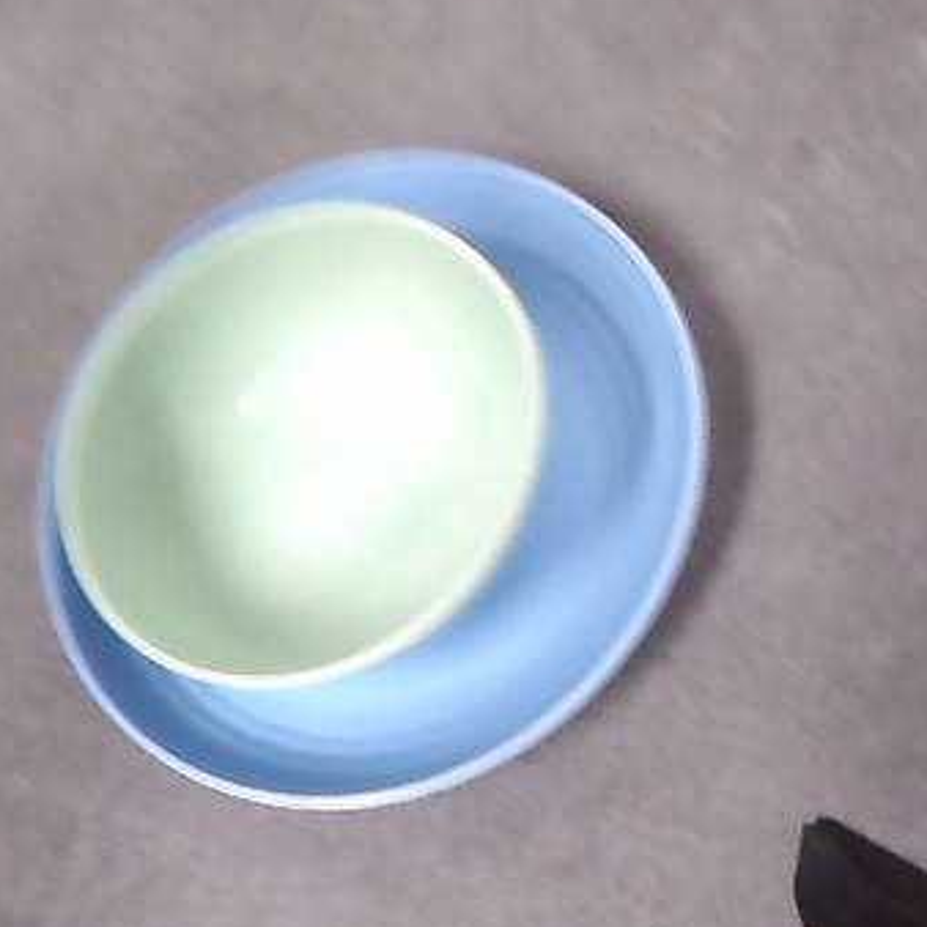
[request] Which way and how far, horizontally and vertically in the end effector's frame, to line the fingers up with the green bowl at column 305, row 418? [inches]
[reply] Left: 0.5 in, down: 0.9 in
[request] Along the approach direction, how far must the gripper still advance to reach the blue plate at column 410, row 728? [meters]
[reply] About 0.205 m
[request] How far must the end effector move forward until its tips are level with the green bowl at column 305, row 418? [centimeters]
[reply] About 27.1 cm
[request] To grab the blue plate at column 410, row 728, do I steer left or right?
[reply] Right
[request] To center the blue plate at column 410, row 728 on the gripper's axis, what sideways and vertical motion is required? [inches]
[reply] Right: 0.7 in, down: 3.8 in
